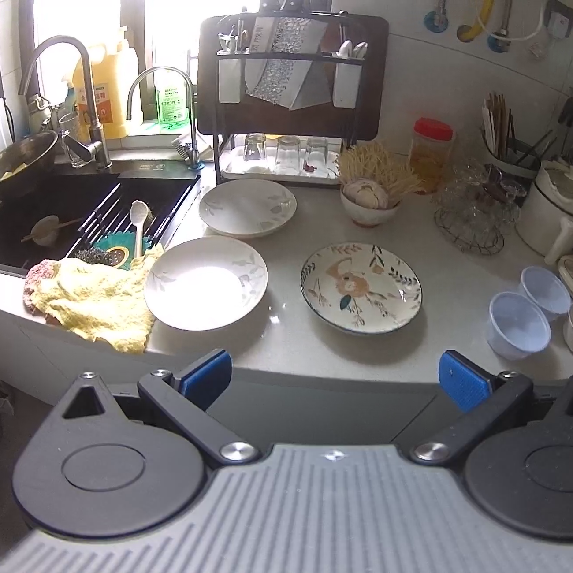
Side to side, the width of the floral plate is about 17.6 cm.
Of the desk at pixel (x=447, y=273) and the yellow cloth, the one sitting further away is the desk.
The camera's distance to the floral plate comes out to 48.3 cm.
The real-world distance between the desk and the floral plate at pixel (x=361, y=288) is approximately 16.6 cm.
